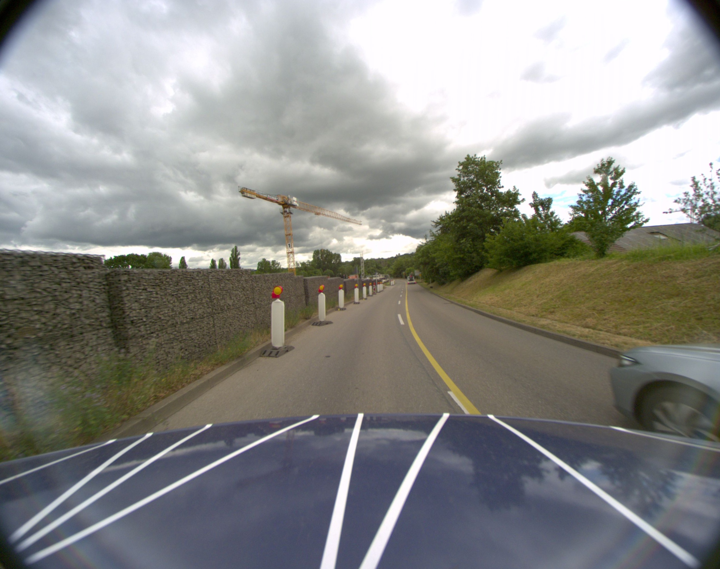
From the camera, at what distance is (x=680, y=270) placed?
750cm

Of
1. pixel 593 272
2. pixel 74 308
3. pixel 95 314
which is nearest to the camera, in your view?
pixel 74 308

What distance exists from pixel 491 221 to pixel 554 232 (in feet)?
20.9

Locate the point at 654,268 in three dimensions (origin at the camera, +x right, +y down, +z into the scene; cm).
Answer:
(973, -63, 839)

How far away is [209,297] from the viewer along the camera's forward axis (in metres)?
5.62

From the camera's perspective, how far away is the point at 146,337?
3.99m

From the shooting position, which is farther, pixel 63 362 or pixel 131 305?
pixel 131 305

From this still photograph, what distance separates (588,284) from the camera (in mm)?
10049

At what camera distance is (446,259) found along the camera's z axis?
2804cm

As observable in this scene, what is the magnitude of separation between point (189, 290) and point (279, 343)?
2112 mm

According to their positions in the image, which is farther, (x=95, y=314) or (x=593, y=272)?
(x=593, y=272)

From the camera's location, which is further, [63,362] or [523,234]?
[523,234]

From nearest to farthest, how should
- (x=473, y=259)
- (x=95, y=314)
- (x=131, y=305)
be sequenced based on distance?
(x=95, y=314)
(x=131, y=305)
(x=473, y=259)

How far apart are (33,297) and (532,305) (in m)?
14.1

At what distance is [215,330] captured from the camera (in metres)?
5.71

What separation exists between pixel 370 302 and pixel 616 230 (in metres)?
15.5

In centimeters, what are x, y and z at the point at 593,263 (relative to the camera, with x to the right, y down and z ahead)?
(1106, -114, 1204)

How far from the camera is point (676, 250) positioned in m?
8.50

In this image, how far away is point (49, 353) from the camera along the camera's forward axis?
294 cm

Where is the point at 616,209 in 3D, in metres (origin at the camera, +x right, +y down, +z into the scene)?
(12.67, -3.88, 12.57)

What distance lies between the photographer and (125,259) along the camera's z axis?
260ft

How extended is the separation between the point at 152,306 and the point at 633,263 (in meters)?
14.6

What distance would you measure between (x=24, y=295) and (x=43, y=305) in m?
0.20
